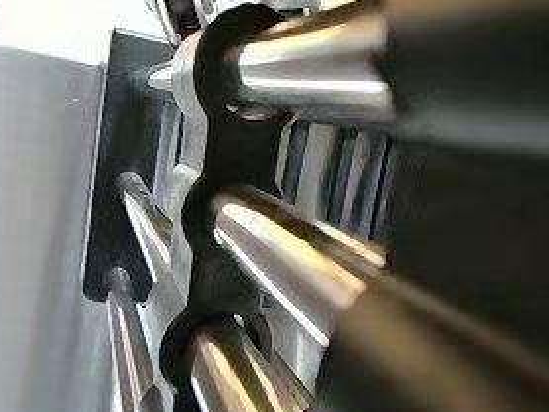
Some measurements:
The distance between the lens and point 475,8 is 6.0 cm.
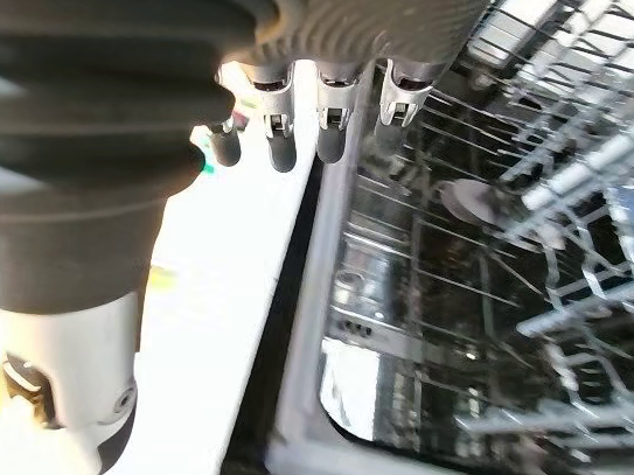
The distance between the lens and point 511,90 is 60.5 cm.
